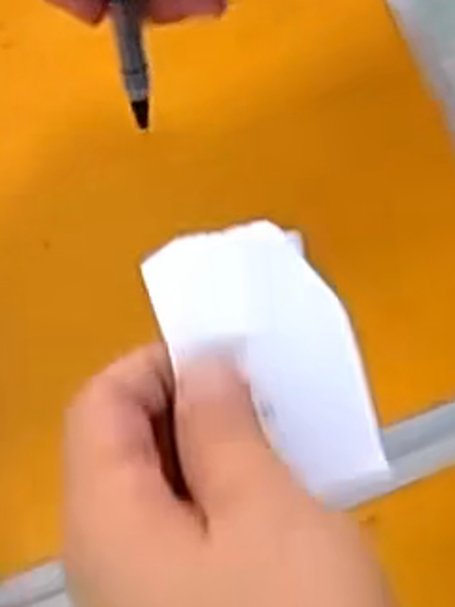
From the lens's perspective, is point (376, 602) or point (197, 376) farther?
point (197, 376)

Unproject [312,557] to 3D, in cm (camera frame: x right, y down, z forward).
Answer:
(1.7, 5.2, 25.8)

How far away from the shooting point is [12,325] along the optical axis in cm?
41.5

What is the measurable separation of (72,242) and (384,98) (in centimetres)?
12.5

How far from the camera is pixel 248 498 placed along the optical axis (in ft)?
0.876

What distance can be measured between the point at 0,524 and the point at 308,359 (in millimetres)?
145

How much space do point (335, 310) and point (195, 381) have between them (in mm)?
47

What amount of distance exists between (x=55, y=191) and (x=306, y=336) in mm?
137

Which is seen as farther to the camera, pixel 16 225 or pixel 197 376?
pixel 16 225

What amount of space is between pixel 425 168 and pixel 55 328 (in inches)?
5.72

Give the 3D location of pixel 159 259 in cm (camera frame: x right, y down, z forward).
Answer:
(-1.8, -1.2, 31.1)

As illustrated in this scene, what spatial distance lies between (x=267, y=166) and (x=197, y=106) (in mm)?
33

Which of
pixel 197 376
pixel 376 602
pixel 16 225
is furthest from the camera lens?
pixel 16 225

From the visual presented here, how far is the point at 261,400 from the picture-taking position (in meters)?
0.312

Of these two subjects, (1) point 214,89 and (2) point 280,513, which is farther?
(1) point 214,89

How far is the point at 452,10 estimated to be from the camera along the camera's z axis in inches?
46.53

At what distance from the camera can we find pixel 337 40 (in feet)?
1.421

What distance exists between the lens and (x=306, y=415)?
31.6 cm

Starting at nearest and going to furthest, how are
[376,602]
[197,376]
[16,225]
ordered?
[376,602]
[197,376]
[16,225]

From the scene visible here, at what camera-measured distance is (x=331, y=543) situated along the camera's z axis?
0.261 meters

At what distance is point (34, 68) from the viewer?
422 millimetres

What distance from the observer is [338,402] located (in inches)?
12.55

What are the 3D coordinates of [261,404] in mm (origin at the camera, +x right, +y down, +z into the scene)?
(8, 26, 312)
